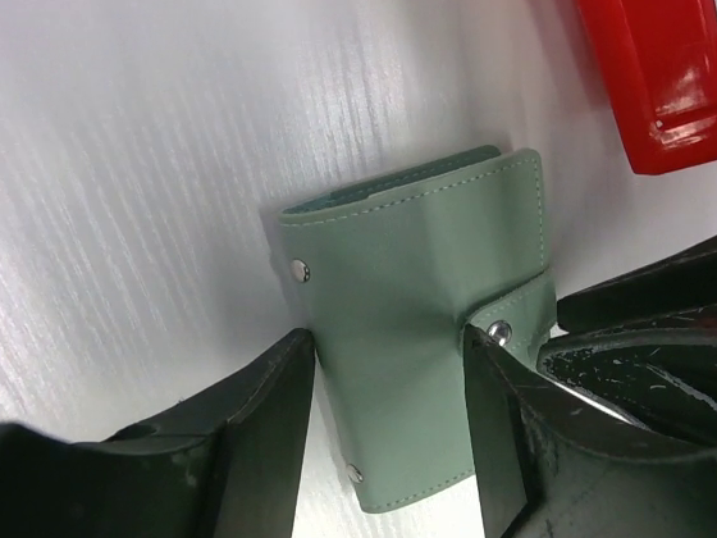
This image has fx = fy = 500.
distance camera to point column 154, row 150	5.0 inches
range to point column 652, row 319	5.1 inches
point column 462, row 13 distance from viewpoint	5.7 inches
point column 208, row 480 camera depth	2.5 inches
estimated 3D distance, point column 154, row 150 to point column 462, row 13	3.7 inches
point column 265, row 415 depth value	3.6 inches
